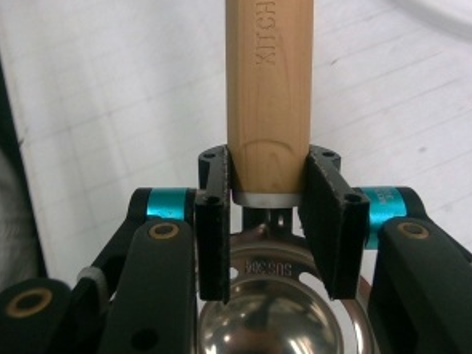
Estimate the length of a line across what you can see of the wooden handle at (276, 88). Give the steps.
Actual size ≈ 2.3 cm
Edge pixels: (228, 88), (309, 88)
Size in the image = 309 − 228 = 81 px
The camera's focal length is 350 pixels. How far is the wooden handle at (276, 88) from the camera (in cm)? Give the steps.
Depth = focal length × actual size / size in the image = 350 × 2.3 / 81 = 9.9 cm
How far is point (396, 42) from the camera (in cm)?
20.7
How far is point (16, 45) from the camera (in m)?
0.214
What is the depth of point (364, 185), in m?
0.177
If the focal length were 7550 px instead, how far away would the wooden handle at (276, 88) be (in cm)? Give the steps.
Depth = focal length × actual size / size in the image = 7550 × 2.3 / 81 = 214.4 cm
